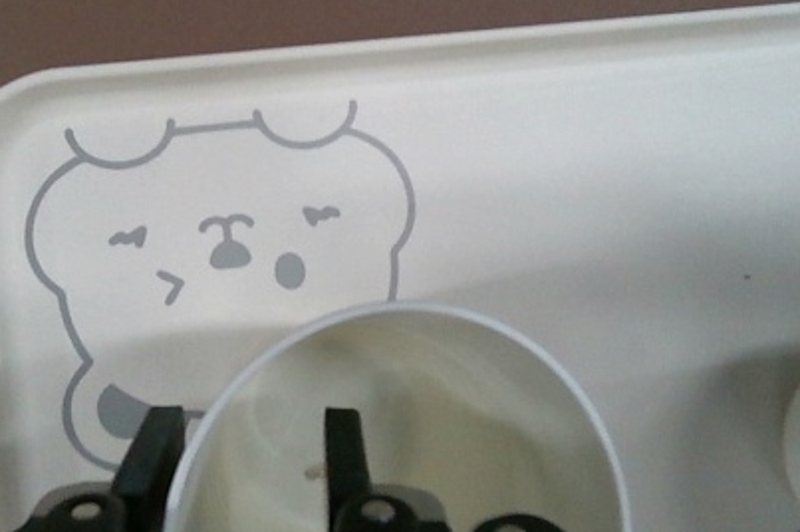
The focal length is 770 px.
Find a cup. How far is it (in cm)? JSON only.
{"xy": [473, 417], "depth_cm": 18.4}
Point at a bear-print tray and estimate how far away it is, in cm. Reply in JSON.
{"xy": [683, 199], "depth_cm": 22.1}
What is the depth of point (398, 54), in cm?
21.0
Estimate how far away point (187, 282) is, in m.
0.203
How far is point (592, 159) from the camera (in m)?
0.219
